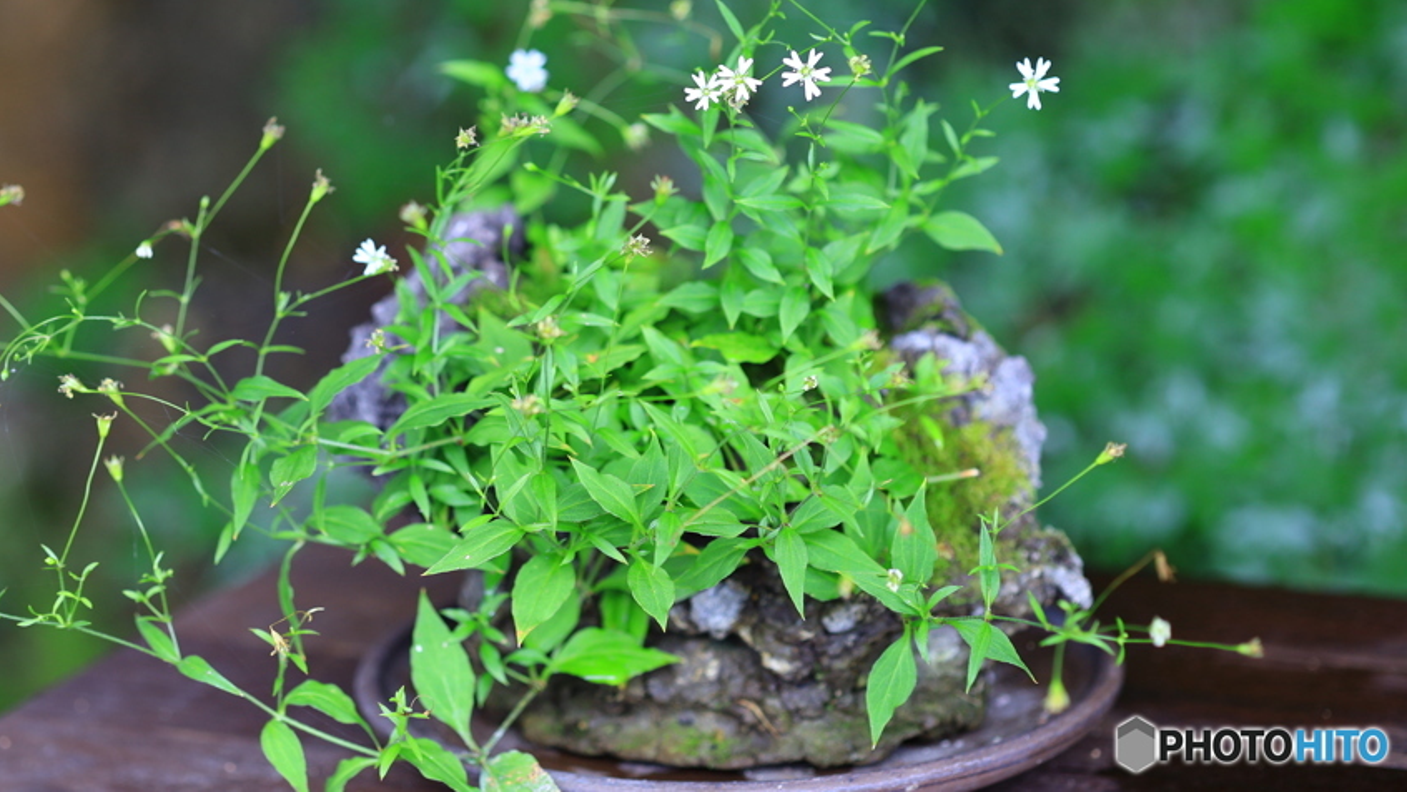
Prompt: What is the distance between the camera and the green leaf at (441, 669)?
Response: The green leaf at (441, 669) has a depth from the camera of 48.3 centimeters.

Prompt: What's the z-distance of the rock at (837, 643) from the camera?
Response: Measured from the camera, the rock at (837, 643) is 47.9 centimeters away.

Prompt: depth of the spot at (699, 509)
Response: The photo places the spot at (699, 509) at a depth of 44.1 centimeters.

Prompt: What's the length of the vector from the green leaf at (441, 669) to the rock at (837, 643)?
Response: The actual distance between the green leaf at (441, 669) and the rock at (837, 643) is close to 9.9 centimeters.

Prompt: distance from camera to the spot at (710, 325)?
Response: From the viewpoint of this photo, the spot at (710, 325) is 49.7 centimeters away.

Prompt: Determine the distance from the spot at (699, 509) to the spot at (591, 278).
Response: The Euclidean distance from the spot at (699, 509) to the spot at (591, 278) measures 6.5 centimeters.

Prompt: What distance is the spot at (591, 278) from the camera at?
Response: The range from the camera to the spot at (591, 278) is 47.0 centimeters.

